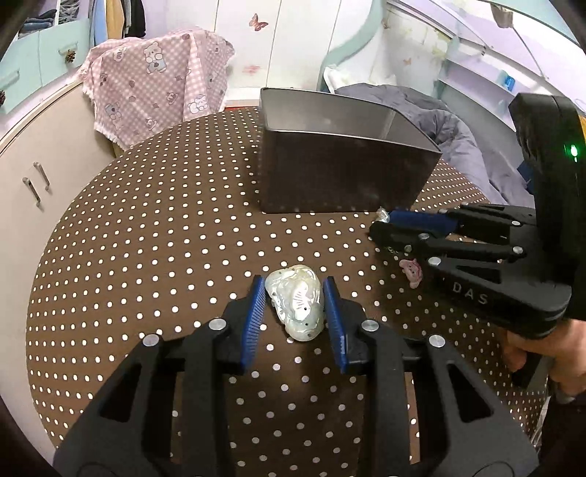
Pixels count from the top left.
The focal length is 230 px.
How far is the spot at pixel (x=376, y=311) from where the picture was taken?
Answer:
The camera is 0.129 m from the spot at pixel (x=376, y=311).
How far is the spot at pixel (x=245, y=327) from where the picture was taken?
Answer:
The camera is 0.076 m from the spot at pixel (x=245, y=327).
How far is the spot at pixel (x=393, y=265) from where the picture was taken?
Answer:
The camera is 0.154 m from the spot at pixel (x=393, y=265).
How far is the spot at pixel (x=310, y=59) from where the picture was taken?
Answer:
The camera is 1.269 m from the spot at pixel (x=310, y=59).
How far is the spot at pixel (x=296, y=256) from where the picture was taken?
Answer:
The camera is 0.148 m from the spot at pixel (x=296, y=256).
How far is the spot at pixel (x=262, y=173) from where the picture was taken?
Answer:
The camera is 0.147 m from the spot at pixel (x=262, y=173).
